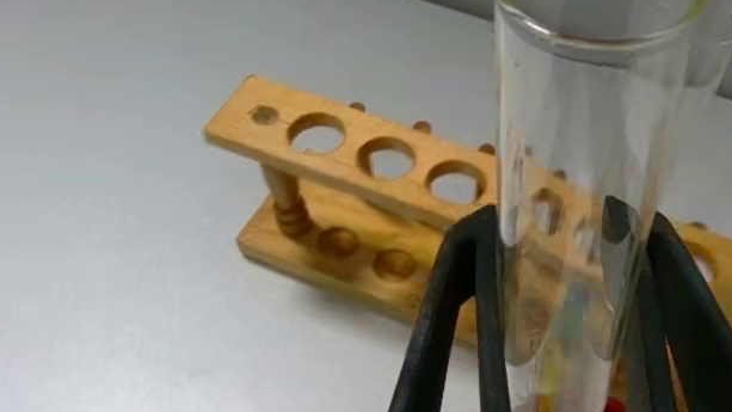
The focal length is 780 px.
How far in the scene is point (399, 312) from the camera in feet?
1.134

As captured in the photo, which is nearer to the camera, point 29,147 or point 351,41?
point 29,147

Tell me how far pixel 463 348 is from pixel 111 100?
0.248 metres

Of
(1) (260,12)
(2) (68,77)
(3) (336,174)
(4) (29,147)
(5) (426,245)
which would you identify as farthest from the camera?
(1) (260,12)

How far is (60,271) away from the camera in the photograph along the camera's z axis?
385mm

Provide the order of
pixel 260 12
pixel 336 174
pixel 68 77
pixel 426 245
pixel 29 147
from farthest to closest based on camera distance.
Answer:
pixel 260 12, pixel 68 77, pixel 29 147, pixel 426 245, pixel 336 174

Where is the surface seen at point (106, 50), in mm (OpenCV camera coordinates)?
(-148, -90, 491)

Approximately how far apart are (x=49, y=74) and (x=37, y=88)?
0.041 feet

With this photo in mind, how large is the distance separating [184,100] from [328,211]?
0.422 ft

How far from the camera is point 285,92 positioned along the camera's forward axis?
0.324 metres

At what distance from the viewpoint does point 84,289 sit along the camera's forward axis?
0.377m

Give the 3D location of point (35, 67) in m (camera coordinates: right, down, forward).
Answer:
(-0.184, -0.077, 0.484)

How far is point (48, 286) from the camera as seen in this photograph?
0.380 metres

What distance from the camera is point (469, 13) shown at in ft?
1.656

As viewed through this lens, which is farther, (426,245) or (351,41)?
(351,41)

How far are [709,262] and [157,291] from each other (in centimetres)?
24.4

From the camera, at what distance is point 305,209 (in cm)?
36.6

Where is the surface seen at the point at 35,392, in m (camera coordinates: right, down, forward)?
(-0.135, 0.078, 0.343)

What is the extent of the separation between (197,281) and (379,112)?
139 mm

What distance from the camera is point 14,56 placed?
491mm

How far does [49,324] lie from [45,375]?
0.026 m

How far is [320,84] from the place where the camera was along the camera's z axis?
46.2 cm
